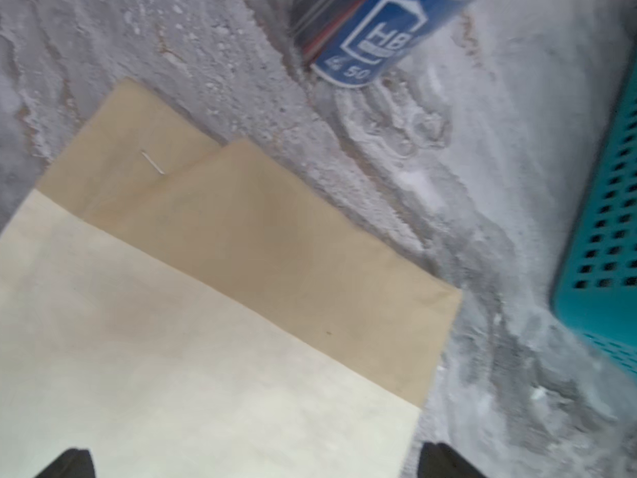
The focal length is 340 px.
**Question:** What's the camera's distance to the surface at (305, 168)?
[A] 28 centimetres
[B] 19 centimetres
**Answer:** [B] 19 centimetres

**Question:** depth check: the surface at (45, 453) vs the surface at (491, 48), which is farther
[A] the surface at (491, 48)
[B] the surface at (45, 453)
**Answer:** [A] the surface at (491, 48)

**Question:** how much behind the surface at (48, 15) is the surface at (474, 63)
[A] 12 centimetres
[B] 22 centimetres
**Answer:** [A] 12 centimetres

**Question:** Does the surface at (452, 167) lie beyond 12 centimetres of the camera?
[A] Yes
[B] No
**Answer:** [A] Yes

